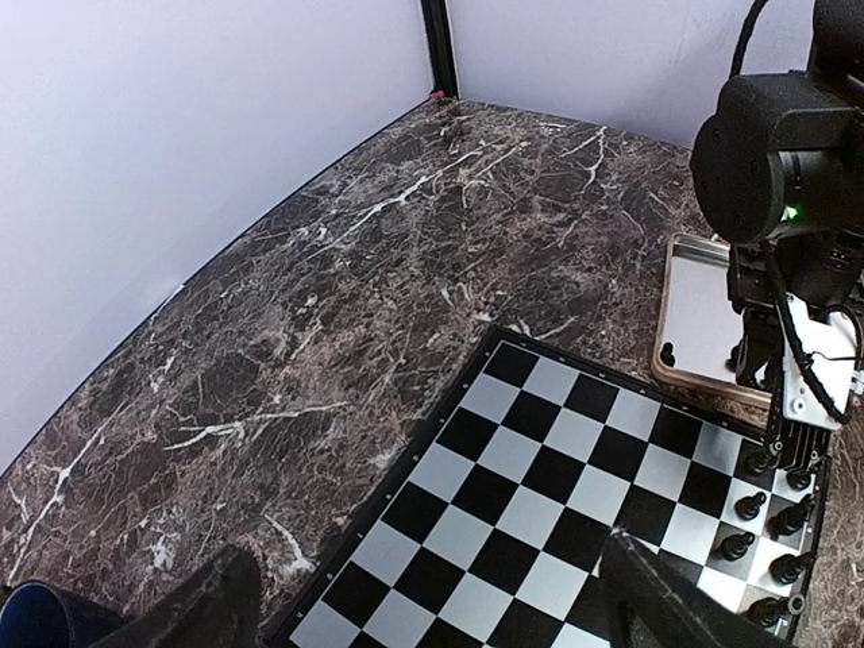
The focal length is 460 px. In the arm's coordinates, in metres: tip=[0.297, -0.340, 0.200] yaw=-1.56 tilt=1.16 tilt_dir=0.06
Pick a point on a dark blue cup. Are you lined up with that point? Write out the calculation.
Dark blue cup: at (68, 621)
Where the gripper would land if lowered straight down: (473, 630)
Offset right in the image ≈ -0.225 m
Offset up in the image ≈ -0.030 m
Image right, in the arm's axes = (cos(yaw), sin(yaw)) = (cos(-1.56), sin(-1.56)) = (0.011, -1.000)
Image up, in the arm's axes = (-sin(yaw), cos(yaw)) = (1.000, 0.011)
Move = offset right × image right + offset up × image up = -0.225 × (0.011, -1.000) + (-0.030) × (1.000, 0.011) = (-0.032, 0.225) m
New position = tip + move = (0.297, -0.340) + (-0.032, 0.225) = (0.265, -0.115) m
Distance to move = √((-0.032)² + 0.225²) = 0.227 m
Lined up (within 0.02 m)? 0.227 ≥ 0.02, so no
